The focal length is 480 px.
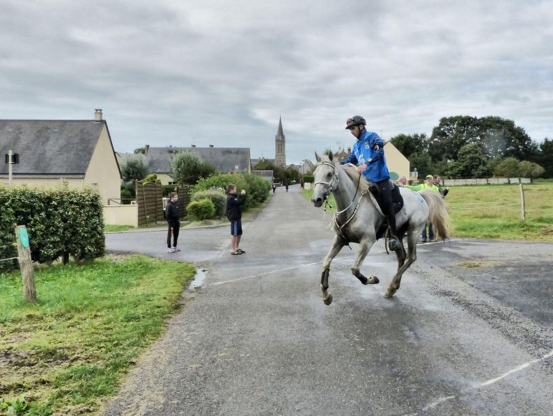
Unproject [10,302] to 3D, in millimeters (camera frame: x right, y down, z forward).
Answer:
(-4288, 1527, 8528)

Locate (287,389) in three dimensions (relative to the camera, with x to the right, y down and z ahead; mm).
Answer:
(124, 1640, 4446)

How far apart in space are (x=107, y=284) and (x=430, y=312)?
639 cm

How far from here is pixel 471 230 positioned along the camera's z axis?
16769 millimetres

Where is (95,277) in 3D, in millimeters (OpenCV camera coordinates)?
(-3792, 1459, 10812)

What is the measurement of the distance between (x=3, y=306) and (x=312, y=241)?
1002 centimetres

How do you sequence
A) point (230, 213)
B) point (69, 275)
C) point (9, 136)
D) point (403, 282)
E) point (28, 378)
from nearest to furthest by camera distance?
point (28, 378) → point (403, 282) → point (69, 275) → point (230, 213) → point (9, 136)

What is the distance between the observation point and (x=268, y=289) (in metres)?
8.95

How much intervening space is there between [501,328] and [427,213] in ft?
10.2

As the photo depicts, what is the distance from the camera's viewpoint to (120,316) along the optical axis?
7402 mm

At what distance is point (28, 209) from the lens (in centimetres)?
1197

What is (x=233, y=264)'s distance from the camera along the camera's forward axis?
40.2 ft

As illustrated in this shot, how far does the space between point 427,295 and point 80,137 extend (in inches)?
1403

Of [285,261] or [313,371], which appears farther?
[285,261]

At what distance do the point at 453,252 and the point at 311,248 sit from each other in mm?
4279

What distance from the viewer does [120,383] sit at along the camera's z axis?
4987 mm

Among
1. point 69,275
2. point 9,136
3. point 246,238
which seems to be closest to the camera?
point 69,275

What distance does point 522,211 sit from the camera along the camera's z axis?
62.3 ft

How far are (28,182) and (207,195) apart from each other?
13.5 m

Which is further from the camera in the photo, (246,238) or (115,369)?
(246,238)

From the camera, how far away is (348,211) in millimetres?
7346

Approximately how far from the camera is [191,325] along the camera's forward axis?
6939 millimetres

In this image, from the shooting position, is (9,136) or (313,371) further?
(9,136)
